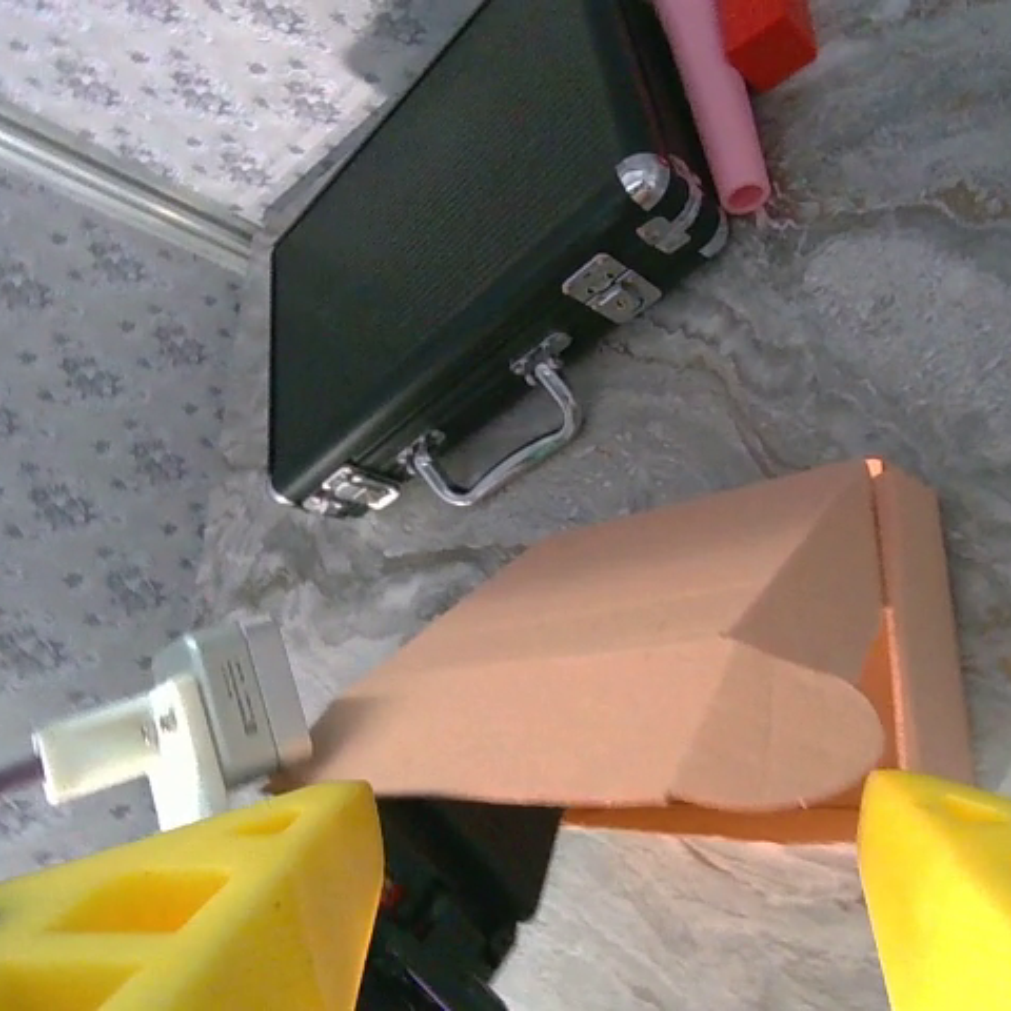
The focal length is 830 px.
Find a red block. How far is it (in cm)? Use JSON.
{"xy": [769, 32], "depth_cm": 34.5}
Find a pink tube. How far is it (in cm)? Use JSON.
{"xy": [719, 95], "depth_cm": 35.6}
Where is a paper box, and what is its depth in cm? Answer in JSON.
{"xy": [704, 664], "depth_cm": 17.1}
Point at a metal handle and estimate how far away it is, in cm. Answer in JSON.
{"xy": [540, 367], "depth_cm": 38.6}
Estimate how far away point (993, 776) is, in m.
0.24
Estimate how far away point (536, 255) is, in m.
0.35
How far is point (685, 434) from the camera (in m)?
0.36
